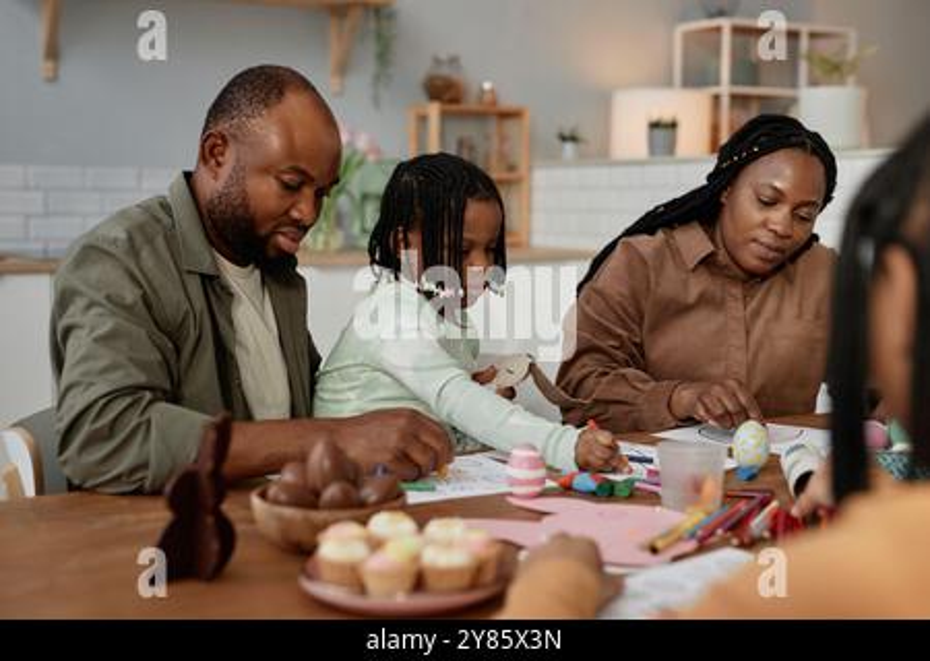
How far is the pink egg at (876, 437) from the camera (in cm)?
195.6
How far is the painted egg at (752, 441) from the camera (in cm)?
179.6
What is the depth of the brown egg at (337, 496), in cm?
127.2
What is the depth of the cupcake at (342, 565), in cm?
112.4
